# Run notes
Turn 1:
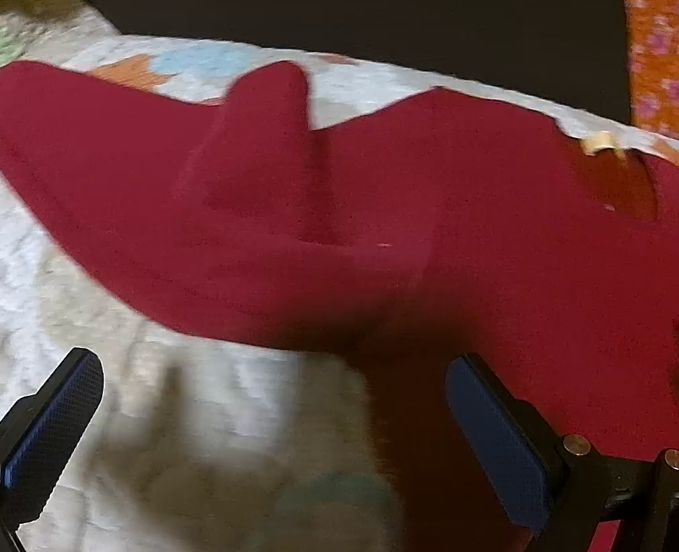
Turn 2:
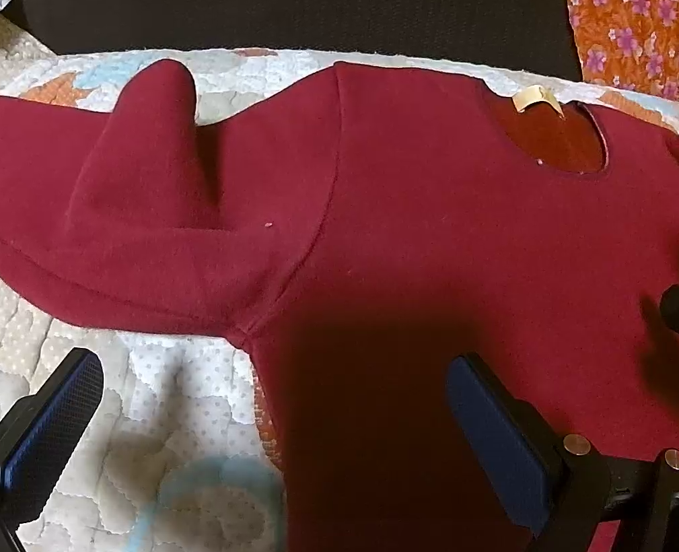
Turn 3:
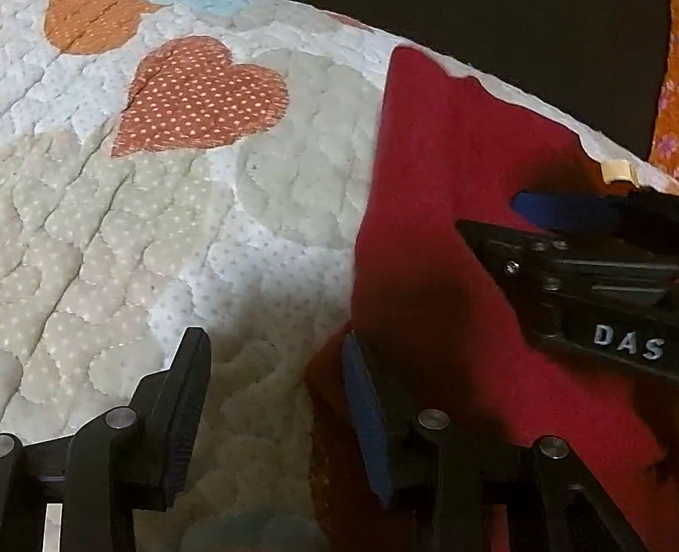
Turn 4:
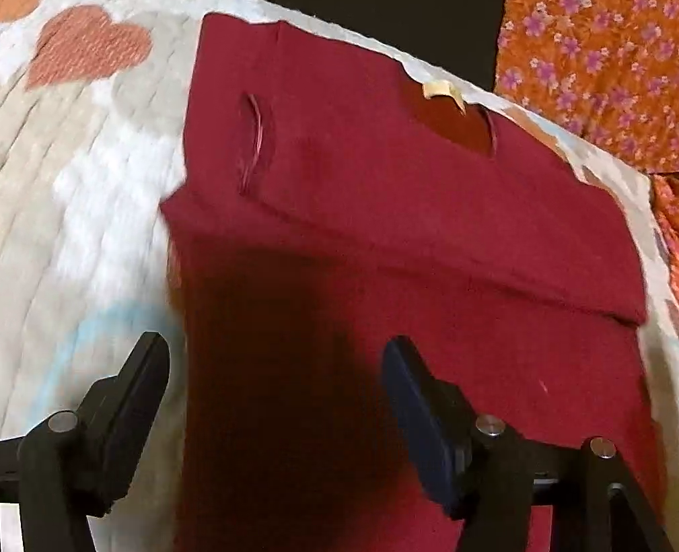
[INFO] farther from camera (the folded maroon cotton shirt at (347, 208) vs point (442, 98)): point (442, 98)
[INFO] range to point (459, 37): 41.5 cm
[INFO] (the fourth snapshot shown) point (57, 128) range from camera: 17.2 cm
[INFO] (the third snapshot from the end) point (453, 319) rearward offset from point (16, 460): 10.5 cm
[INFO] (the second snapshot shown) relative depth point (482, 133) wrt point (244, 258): 7.8 cm
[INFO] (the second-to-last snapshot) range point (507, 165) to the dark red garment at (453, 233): 7.7 cm
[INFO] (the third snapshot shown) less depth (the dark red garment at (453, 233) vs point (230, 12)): the dark red garment at (453, 233)
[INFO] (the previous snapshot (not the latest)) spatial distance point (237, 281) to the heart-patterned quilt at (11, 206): 9.7 cm
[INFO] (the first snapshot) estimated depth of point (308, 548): 12.3 cm
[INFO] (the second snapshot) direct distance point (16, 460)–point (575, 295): 20.8 cm
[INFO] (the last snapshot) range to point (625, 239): 32.6 cm
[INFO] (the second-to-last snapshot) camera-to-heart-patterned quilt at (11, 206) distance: 12.3 cm
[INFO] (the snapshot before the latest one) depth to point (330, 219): 17.0 cm
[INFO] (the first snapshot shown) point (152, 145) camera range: 20.8 cm
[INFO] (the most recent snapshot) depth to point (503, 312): 22.9 cm
